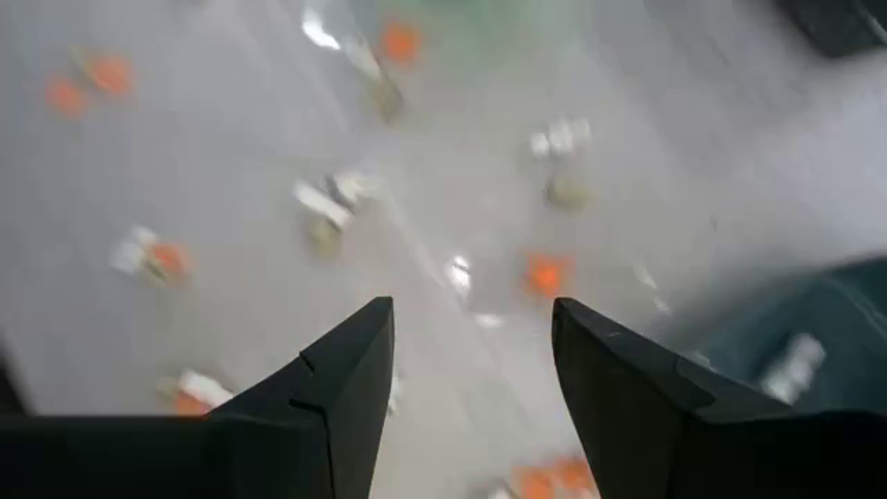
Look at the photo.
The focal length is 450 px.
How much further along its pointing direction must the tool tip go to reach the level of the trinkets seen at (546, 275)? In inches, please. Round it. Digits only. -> 6
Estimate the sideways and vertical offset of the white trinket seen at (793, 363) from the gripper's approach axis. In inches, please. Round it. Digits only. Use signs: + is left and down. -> (-7, 3)
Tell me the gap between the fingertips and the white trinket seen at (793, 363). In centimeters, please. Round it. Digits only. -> 21
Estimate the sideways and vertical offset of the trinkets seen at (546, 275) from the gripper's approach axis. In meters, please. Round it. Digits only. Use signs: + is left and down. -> (-0.05, 0.05)
